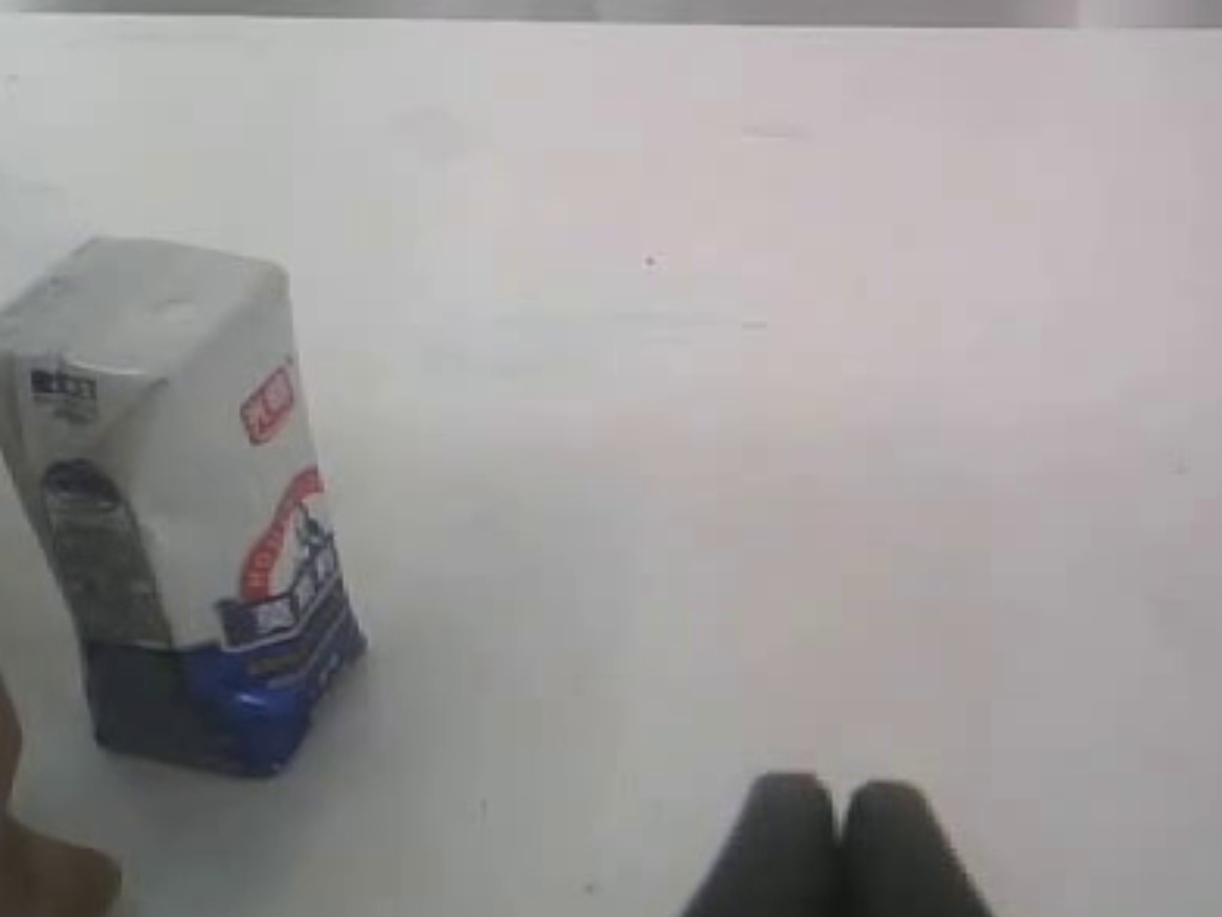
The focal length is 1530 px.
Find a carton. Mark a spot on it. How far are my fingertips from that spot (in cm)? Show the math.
Where the fingertips would meet: at (831, 891), depth ≈ 12.0 cm
Carton: at (173, 503), depth ≈ 29.8 cm
Forward = object depth - fingertip depth = 29.8 - 12.0 = 17.8 cm
Right of the fingertips ≈ -12.8 cm
Down from the fingertips ≈ -2.8 cm
Distance = √(forward² + right² + down²) = √(17.8² + (-12.8)² + (-2.8)²) = 22.1 cm
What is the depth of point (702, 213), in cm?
57.2
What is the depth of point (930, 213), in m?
0.579
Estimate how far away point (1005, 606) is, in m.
0.395
